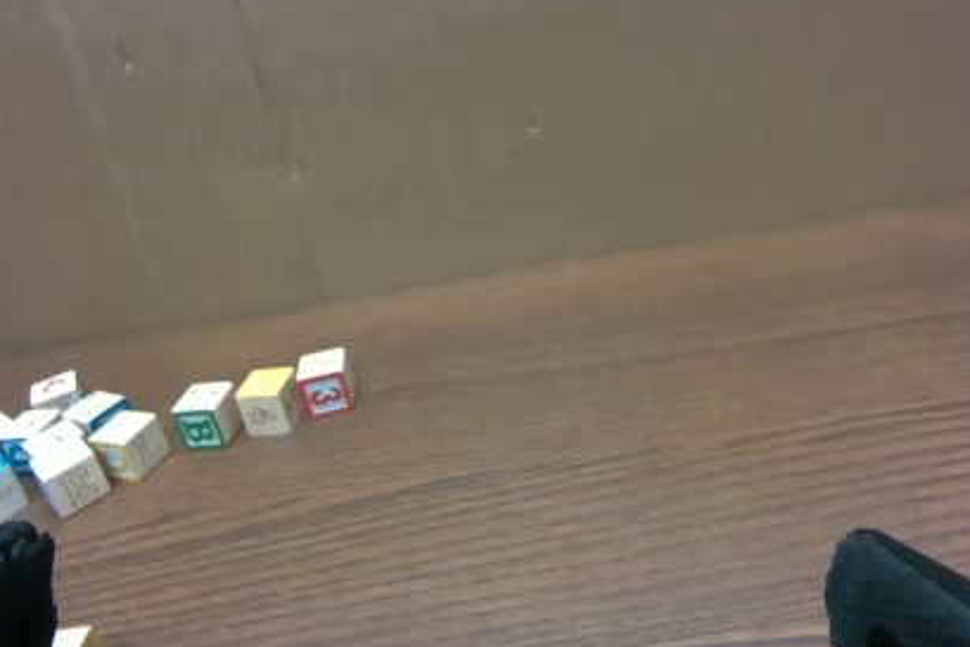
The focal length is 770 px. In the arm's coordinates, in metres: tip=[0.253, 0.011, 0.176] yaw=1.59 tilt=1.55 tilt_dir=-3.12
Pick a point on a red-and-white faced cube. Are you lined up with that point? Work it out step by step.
Red-and-white faced cube: pixel (328, 382)
Spot straight below the gripper: below the image
Offset right in the image ≈ -0.121 m
Offset up in the image ≈ 0.335 m
Image right, in the arm's axes = (cos(yaw), sin(yaw)) = (cos(1.59), sin(1.59)) = (-0.019, 1.000)
Image up, in the arm's axes = (-sin(yaw), cos(yaw)) = (-1.000, -0.019)
Move = offset right × image right + offset up × image up = -0.121 × (-0.019, 1.000) + 0.335 × (-1.000, -0.019) = (-0.333, -0.127) m
Target = tip + move = (0.253, 0.011) + (-0.333, -0.127) = (-0.080, -0.116) m
Distance to move = √((-0.333)² + (-0.127)²) = 0.356 m
Lined up (within 0.02 m)? 0.356 ≥ 0.02, so no
